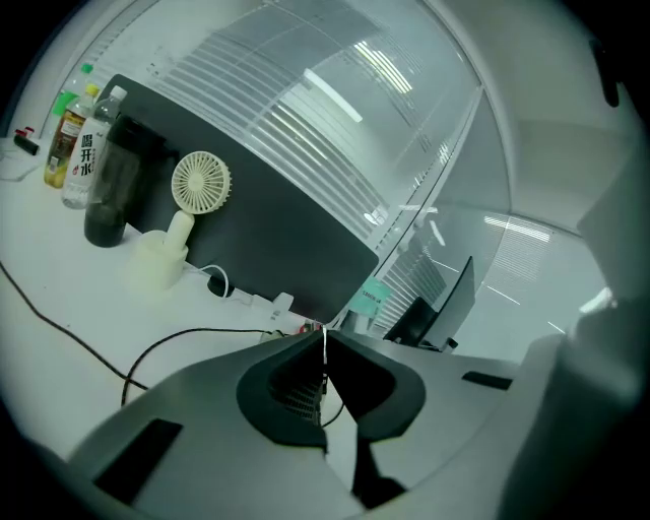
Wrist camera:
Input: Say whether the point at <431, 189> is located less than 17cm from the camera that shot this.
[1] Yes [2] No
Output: 2
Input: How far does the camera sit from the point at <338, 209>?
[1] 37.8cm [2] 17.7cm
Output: 1
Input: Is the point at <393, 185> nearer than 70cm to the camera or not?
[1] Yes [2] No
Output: 1
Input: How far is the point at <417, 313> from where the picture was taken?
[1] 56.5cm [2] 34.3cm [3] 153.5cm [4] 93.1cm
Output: 1
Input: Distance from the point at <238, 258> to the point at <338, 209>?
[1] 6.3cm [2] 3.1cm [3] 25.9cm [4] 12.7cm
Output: 3
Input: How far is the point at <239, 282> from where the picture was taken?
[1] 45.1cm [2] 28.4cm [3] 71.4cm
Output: 2
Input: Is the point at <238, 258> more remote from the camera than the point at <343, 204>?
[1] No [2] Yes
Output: 1
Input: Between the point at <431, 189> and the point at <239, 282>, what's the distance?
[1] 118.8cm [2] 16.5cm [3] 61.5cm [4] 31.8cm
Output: 3
